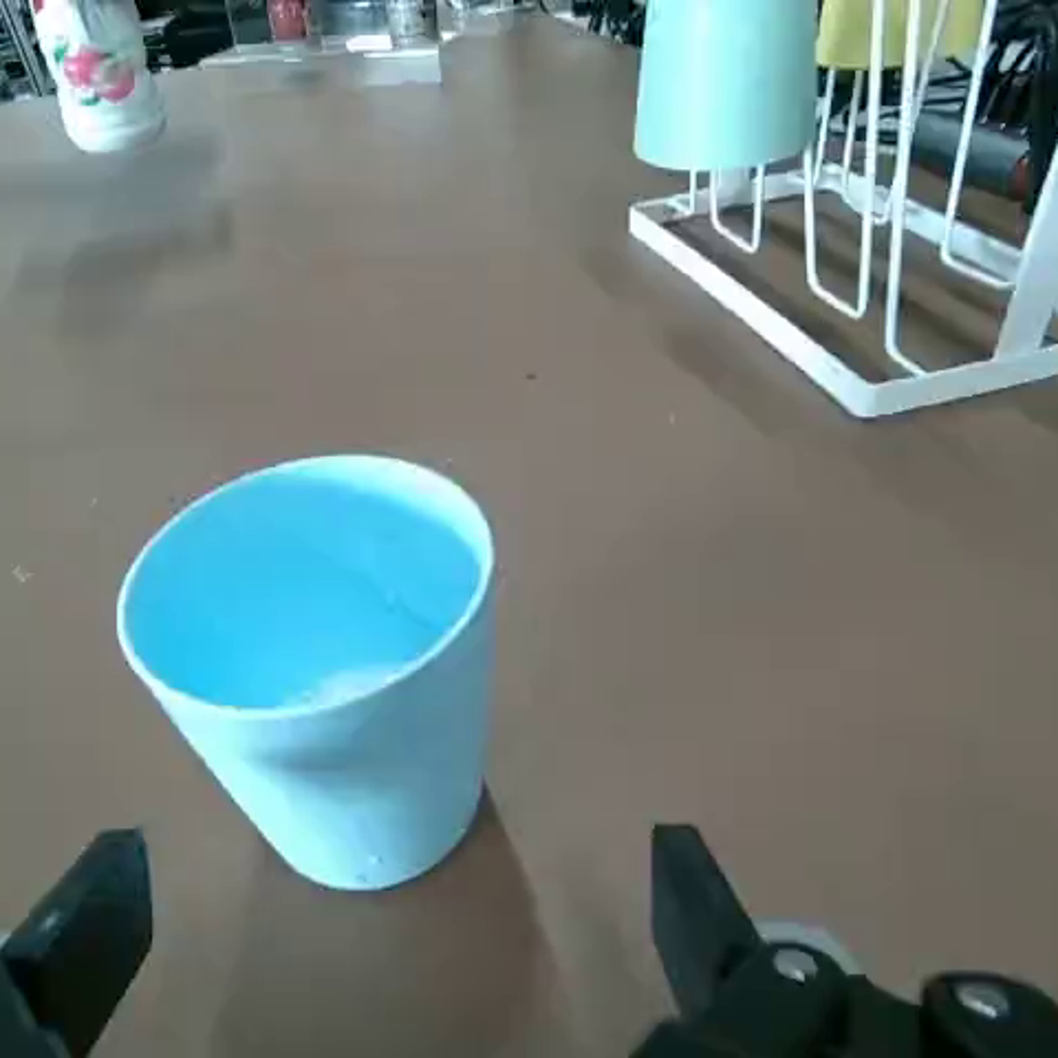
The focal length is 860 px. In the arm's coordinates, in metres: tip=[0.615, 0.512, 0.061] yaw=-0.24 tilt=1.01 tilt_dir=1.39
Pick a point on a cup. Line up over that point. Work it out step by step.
Cup: pixel (307, 611)
Spot straight below the gripper: (444, 967)
Gap right in the image ≈ -0.030 m
Gap up in the image ≈ 0.071 m
Image right, in the arm's axes = (cos(yaw), sin(yaw)) = (cos(-0.24), sin(-0.24)) = (0.971, -0.238)
Image up, in the arm's axes = (-sin(yaw), cos(yaw)) = (0.238, 0.971)
Move = gap right × image right + gap up × image up = -0.030 × (0.971, -0.238) + 0.071 × (0.238, 0.971) = (-0.012, 0.076) m
Goal = tip + move = (0.615, 0.512) + (-0.012, 0.076) = (0.603, 0.588) m
Length of the move = √((-0.012)² + 0.076²) = 0.077 m
Lined up to begin with (within 0.02 m)? 0.077 ≥ 0.02, so no
